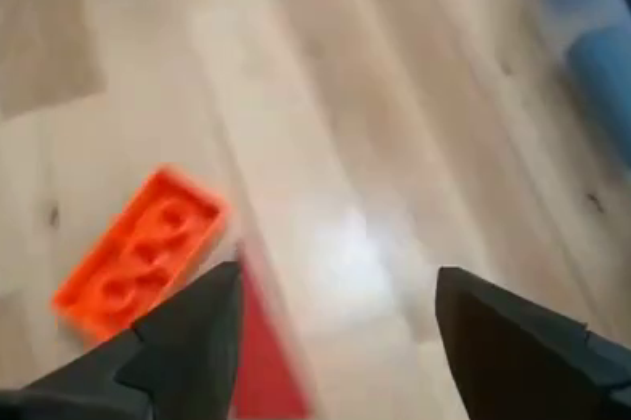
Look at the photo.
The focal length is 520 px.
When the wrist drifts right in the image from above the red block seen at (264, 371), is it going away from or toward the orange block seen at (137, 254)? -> away from
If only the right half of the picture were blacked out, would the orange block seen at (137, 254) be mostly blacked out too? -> no
